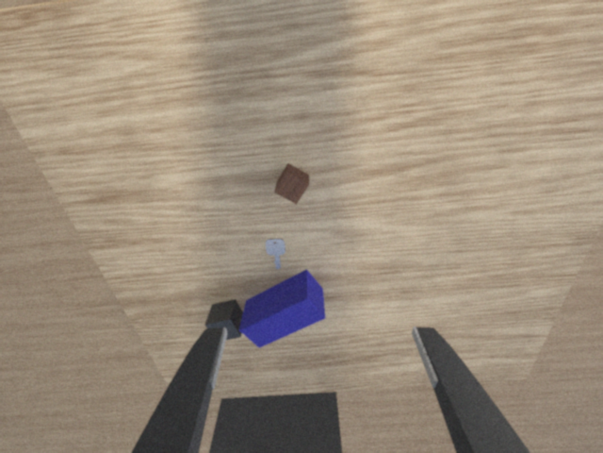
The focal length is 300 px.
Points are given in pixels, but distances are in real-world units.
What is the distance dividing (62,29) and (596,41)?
0.524 m

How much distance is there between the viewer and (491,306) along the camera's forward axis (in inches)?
18.90

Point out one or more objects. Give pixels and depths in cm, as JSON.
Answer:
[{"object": "block", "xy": [292, 183], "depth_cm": 33.9}, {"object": "key", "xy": [275, 249], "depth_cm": 42.0}, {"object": "cube", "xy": [226, 318], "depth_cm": 44.2}]

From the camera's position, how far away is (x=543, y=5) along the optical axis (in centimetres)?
27.7

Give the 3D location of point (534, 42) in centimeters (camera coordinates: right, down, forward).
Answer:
(23.0, -18.1, 29.3)

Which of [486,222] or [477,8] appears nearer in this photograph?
[477,8]

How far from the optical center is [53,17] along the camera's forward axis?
28.3 cm

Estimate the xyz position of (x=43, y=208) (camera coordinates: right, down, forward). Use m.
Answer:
(-1.088, -0.078, 1.252)

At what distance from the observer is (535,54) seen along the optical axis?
298 mm

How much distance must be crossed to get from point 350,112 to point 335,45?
0.066m

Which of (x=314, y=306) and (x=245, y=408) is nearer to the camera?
(x=314, y=306)

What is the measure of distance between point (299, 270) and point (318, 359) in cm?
21.5

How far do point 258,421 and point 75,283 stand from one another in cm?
112.4

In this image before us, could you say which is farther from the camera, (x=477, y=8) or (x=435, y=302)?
(x=435, y=302)

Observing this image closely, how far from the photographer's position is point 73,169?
36.2 centimetres

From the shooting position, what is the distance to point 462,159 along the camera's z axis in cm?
35.4

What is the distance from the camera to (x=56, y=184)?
0.372 m

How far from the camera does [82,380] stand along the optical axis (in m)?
1.896
